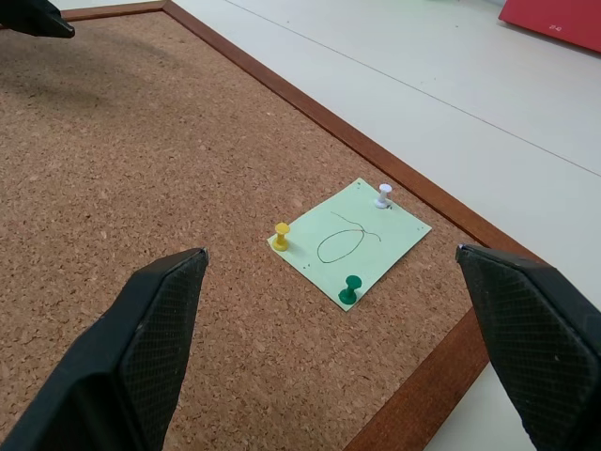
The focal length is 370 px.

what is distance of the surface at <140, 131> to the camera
21 cm
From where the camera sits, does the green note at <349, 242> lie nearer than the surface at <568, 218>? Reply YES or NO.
YES
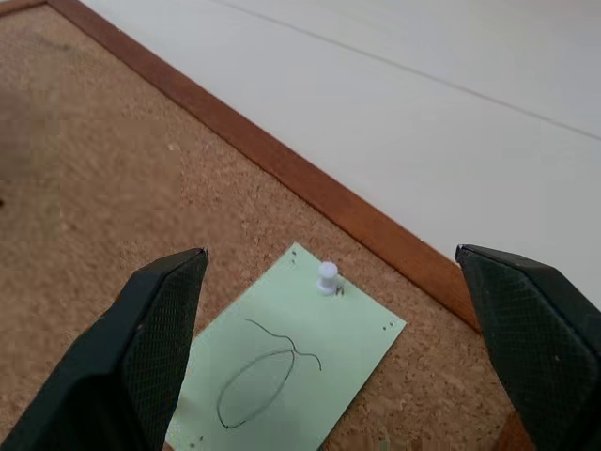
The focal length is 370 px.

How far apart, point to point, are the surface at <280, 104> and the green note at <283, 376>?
14 cm
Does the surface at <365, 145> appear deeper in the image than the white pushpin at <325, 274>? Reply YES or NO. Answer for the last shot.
YES
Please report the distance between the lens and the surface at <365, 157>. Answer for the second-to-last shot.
23 cm
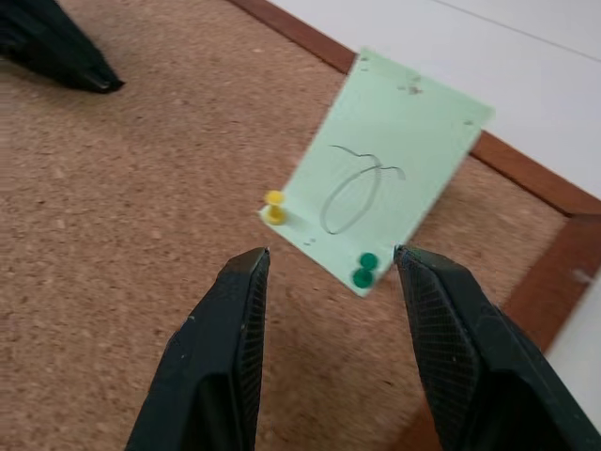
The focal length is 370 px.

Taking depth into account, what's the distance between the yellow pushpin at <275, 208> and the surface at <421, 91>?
6 cm
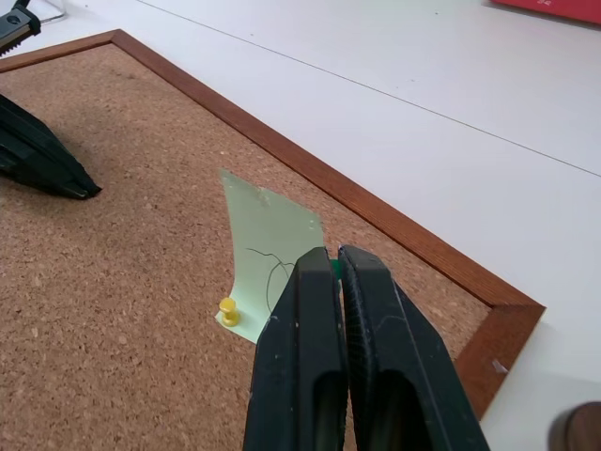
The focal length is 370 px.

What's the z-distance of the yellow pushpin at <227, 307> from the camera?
15 cm
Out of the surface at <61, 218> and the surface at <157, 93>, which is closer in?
the surface at <61, 218>
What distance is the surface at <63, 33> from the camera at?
34 cm
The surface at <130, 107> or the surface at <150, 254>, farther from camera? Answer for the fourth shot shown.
the surface at <130, 107>
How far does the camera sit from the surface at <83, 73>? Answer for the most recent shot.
28 cm
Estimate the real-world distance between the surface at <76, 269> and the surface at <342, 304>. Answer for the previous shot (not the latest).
9 cm
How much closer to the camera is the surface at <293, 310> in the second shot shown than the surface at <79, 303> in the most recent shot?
3 cm
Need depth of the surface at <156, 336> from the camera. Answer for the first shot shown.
7 cm
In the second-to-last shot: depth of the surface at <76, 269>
12 cm
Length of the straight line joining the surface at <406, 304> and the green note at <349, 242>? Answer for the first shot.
4 cm
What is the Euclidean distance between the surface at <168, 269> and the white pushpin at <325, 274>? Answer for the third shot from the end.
6 cm
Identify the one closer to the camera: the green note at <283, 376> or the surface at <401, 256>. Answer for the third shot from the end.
the green note at <283, 376>
